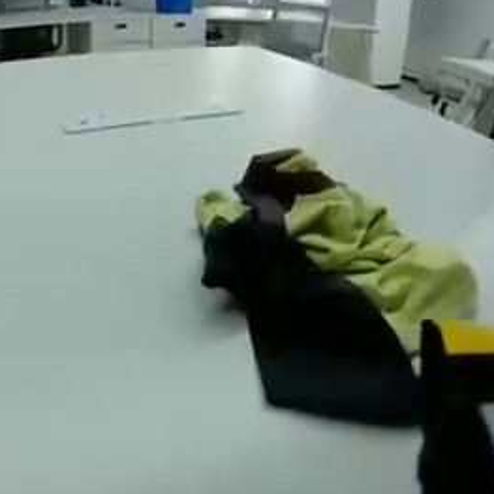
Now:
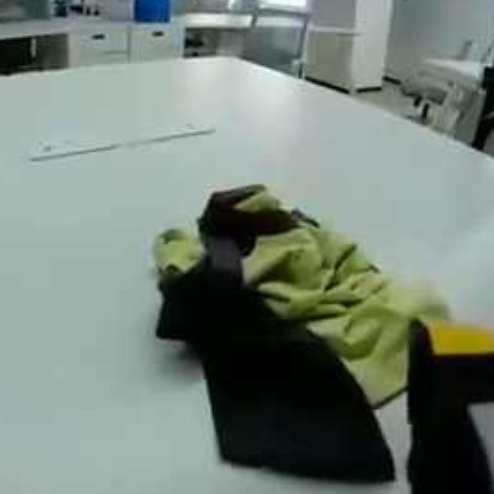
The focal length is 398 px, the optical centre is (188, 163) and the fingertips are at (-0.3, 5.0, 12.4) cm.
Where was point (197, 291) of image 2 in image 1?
[243, 242]
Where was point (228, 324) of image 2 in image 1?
[272, 273]
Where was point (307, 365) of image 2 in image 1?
[346, 313]
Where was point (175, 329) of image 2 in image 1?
[222, 277]
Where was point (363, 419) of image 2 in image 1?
[400, 366]
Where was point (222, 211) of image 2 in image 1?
[263, 171]
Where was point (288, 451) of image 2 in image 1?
[328, 397]
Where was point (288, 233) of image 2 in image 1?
[325, 192]
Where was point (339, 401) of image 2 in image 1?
[377, 348]
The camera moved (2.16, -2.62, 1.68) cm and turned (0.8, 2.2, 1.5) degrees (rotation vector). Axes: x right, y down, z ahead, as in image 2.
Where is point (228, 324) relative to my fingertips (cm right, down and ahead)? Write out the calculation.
Same point in image 1: (272, 273)
Lens distortion: too large to triangulate
Depth by eye: about 23.9 cm
Right of the camera: about 2.5 cm
Down from the camera: about 10.2 cm
Offset = (right, down, depth) - fingertips = (2.5, 10.2, 23.9) - (-0.3, 5.0, 12.4) = (2.8, 5.2, 11.5) cm
Between the fingers? no
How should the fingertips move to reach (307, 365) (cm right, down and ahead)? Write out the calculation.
Same point in image 1: (346, 313)
Lens distortion: too large to triangulate
Depth by eye: about 21.2 cm
Right of the camera: about 7.2 cm
Down from the camera: about 12.3 cm
Offset = (right, down, depth) - fingertips = (7.2, 12.3, 21.2) - (-0.3, 5.0, 12.4) = (7.5, 7.3, 8.8) cm
Between the fingers? no
